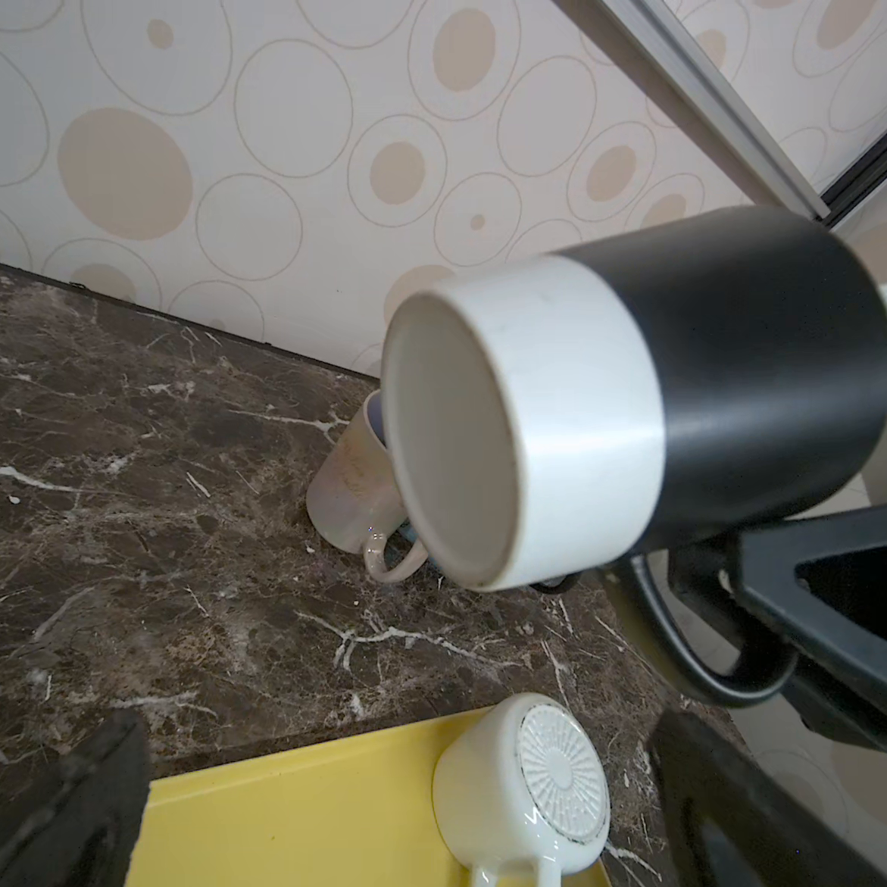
Would the yellow tray at [306, 828] remain out of reach after the fingertips travel 200 millimetres straight toward it? (Y/N)
Y
To bring the yellow tray at [306, 828] to the white mug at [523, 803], should the robot move it toward the left or the right side of the image?
right
Should the gripper move down or up in the image if it needs to back off from the white mug?
up
